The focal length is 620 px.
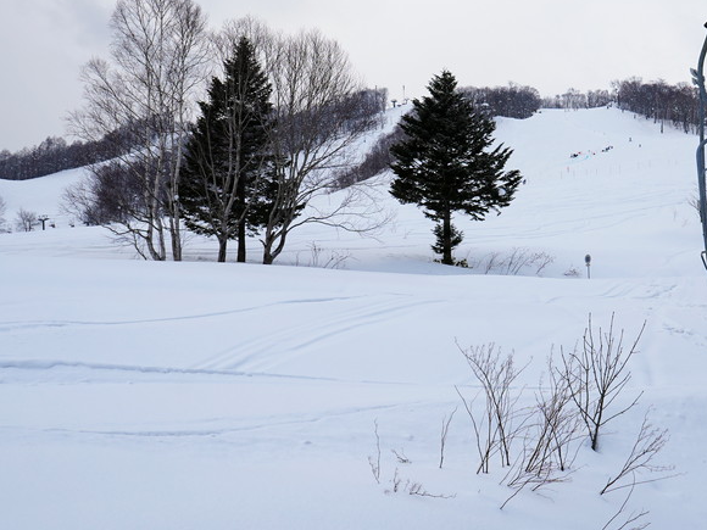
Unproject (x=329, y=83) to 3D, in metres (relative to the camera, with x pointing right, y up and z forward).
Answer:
(-0.86, 7.27, 24.55)

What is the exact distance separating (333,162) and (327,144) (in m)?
0.78

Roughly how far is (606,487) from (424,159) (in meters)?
23.0

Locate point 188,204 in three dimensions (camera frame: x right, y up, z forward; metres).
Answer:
(-6.47, 2.70, 27.29)

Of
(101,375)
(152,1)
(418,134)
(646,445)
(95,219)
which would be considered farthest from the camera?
(95,219)

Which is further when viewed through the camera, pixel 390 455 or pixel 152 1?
pixel 152 1

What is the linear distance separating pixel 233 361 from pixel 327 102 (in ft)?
53.8

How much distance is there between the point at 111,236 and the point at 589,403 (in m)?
32.1

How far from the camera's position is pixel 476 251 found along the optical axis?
1198 inches

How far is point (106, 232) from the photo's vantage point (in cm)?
3980

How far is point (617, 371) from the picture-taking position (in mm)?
8981

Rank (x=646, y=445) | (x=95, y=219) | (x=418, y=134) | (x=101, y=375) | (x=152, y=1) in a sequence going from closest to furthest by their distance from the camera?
(x=646, y=445)
(x=101, y=375)
(x=152, y=1)
(x=418, y=134)
(x=95, y=219)

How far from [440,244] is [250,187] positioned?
8.52 metres

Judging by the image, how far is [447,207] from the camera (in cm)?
2730

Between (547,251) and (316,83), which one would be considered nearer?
(316,83)

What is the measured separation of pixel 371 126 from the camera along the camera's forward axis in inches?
1075

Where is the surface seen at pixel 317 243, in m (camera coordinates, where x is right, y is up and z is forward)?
(-1.59, 1.30, 33.24)

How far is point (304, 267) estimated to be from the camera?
2198cm

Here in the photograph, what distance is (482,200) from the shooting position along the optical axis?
27.3 m

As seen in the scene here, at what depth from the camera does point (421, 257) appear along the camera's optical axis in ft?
92.5

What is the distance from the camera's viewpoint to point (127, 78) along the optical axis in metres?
22.8

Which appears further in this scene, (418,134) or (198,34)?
(418,134)

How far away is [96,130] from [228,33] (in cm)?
635
